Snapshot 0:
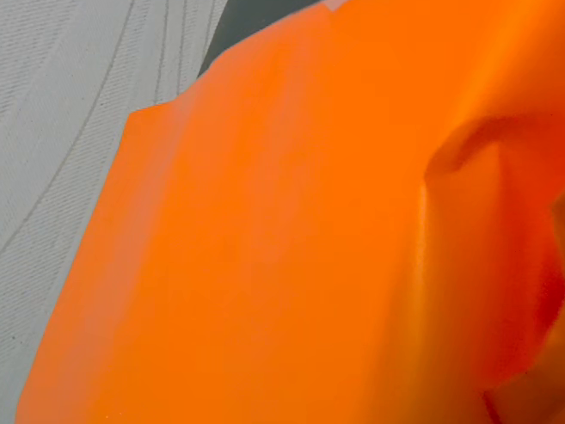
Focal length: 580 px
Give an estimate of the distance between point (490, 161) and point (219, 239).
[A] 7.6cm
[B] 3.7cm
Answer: A
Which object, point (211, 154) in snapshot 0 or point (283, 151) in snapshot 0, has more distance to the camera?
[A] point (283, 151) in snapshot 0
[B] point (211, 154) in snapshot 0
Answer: B
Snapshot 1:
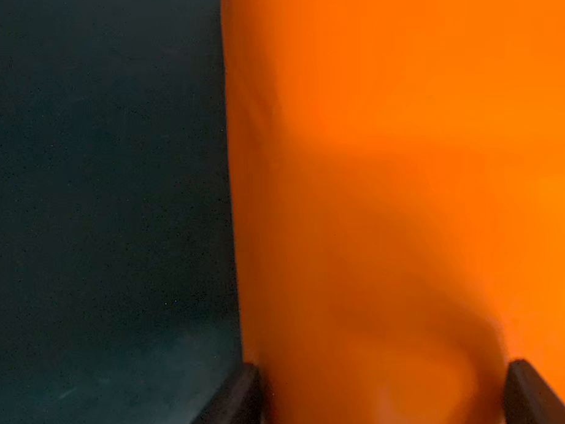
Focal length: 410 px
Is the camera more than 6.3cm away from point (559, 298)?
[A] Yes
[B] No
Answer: A
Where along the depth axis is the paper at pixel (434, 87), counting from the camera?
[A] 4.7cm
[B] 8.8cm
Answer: B
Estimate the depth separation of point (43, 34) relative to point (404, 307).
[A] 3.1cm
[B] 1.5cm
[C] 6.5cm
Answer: C
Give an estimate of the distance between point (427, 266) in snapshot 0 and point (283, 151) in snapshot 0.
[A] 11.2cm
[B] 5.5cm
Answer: B
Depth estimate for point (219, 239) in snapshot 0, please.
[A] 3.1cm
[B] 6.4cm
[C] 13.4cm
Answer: C
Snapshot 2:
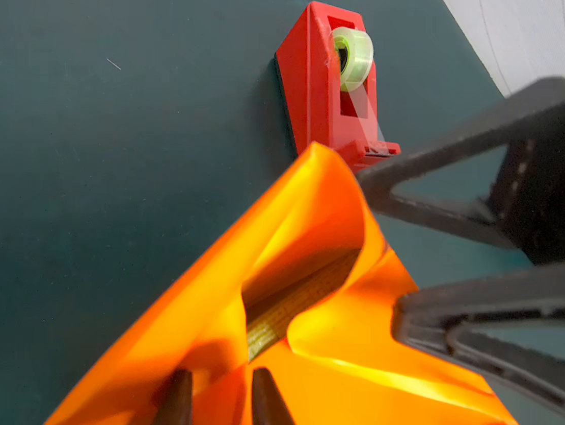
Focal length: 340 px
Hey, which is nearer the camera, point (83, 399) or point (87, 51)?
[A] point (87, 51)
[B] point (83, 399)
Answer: B
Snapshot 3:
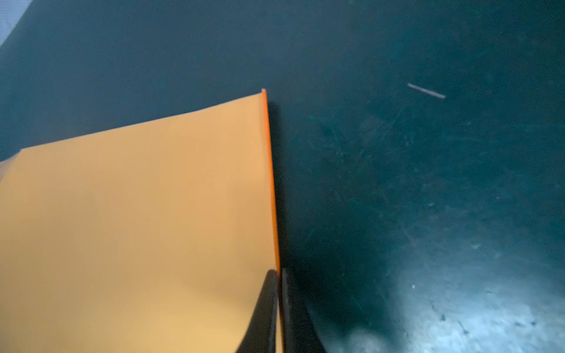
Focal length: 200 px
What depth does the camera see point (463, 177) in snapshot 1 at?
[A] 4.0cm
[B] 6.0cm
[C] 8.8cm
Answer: C
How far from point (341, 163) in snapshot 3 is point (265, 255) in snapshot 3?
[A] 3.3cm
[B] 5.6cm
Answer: B
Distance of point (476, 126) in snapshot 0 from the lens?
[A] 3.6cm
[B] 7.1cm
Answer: B
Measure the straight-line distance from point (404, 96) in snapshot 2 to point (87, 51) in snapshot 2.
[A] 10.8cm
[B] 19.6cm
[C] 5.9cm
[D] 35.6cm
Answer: D
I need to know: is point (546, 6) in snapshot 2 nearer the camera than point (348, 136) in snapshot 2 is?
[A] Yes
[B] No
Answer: B
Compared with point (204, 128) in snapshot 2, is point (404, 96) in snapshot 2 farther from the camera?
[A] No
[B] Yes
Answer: B
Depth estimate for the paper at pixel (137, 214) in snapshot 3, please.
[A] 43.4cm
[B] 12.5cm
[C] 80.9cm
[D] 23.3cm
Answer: B
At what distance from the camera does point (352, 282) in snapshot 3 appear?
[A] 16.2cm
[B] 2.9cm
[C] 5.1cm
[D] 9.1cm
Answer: D
